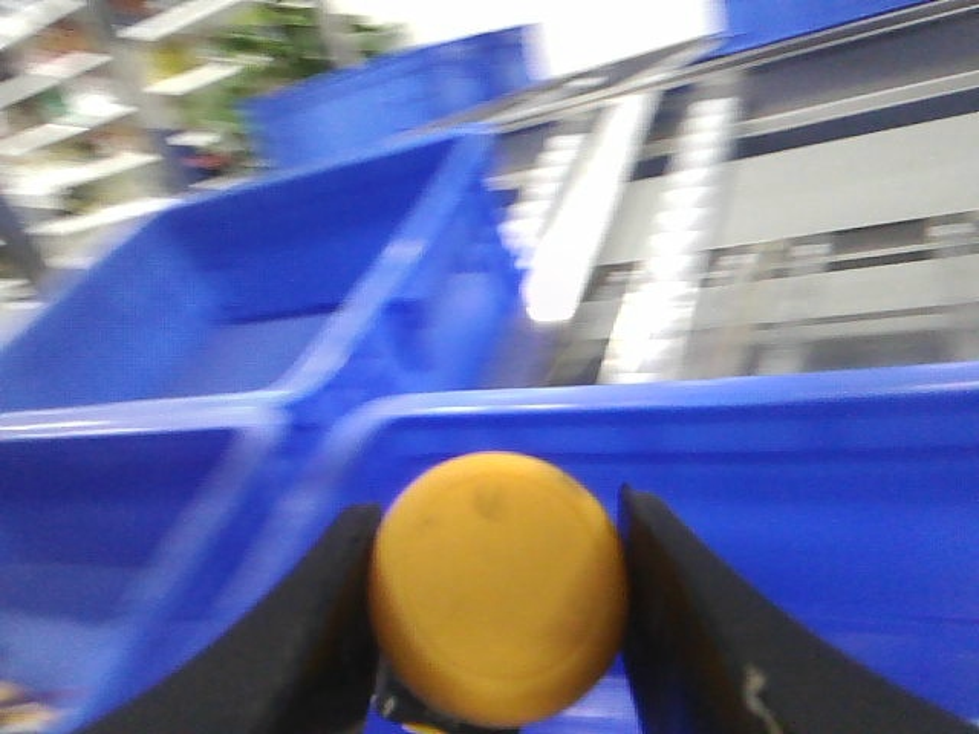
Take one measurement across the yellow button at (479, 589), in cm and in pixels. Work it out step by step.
Real span ≈ 3.5 cm
Edge pixels: (370, 589), (624, 589)
Span in pixels = 624 - 370 = 254 px
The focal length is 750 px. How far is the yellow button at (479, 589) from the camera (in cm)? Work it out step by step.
Depth = focal length * real span / span in pixels = 750 * 3.5 / 254 = 10.3 cm
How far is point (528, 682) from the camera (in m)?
0.099
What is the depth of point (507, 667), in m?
0.099
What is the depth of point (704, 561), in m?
0.091
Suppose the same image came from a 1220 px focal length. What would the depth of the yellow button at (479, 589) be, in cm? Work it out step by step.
Depth = focal length * real span / span in pixels = 1220 * 3.5 / 254 = 16.8 cm
